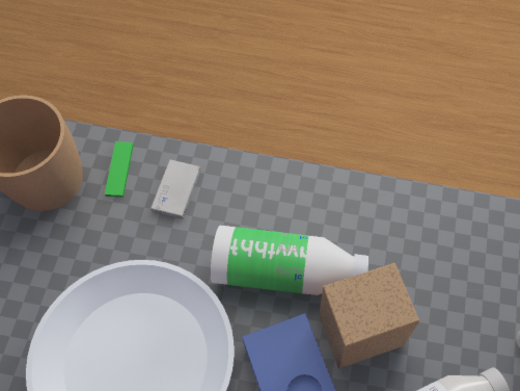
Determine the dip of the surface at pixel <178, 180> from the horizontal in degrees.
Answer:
approx. 0 degrees
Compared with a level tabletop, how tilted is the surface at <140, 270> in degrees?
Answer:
approx. 48 degrees
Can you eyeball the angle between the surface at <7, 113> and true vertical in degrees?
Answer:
approx. 1 degree
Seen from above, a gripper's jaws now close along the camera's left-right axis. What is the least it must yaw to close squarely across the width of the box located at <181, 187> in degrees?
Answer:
approx. 21 degrees
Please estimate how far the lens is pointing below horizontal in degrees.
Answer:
approx. 64 degrees
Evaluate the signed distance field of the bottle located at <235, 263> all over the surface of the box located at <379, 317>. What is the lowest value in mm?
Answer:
approx. 4 millimetres
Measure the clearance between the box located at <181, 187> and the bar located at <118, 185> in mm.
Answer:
approx. 33 millimetres
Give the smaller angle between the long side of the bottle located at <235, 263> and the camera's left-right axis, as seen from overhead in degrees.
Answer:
approx. 9 degrees
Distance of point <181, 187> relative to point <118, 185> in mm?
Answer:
approx. 64 millimetres
